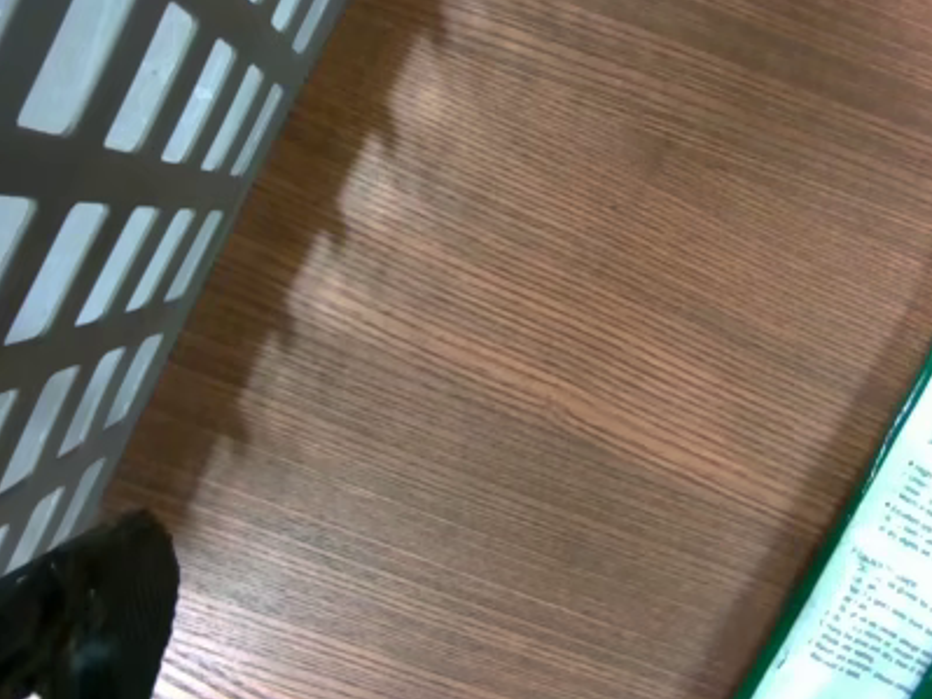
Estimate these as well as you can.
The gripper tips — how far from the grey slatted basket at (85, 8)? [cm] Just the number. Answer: 9.7
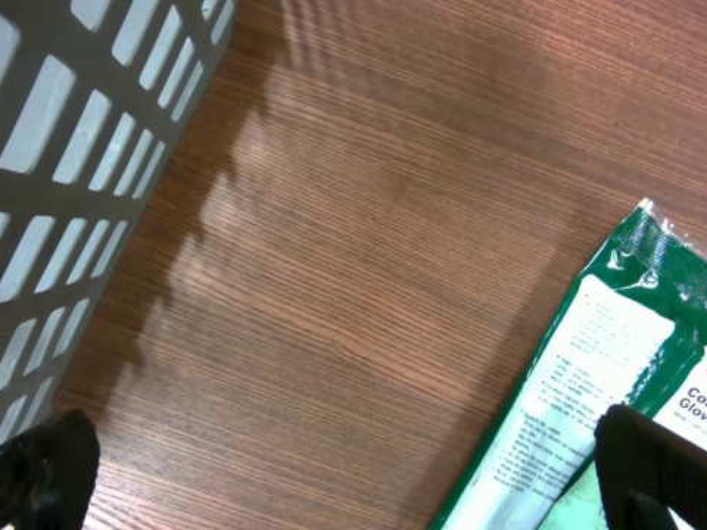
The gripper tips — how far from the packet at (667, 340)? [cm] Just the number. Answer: 22.3
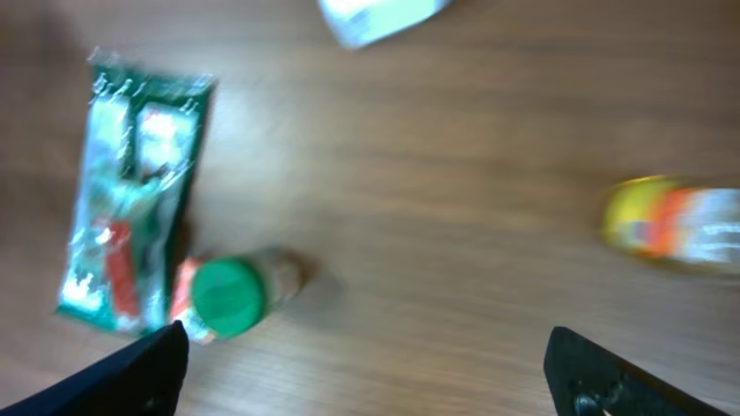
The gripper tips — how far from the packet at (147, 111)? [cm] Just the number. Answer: 40.2
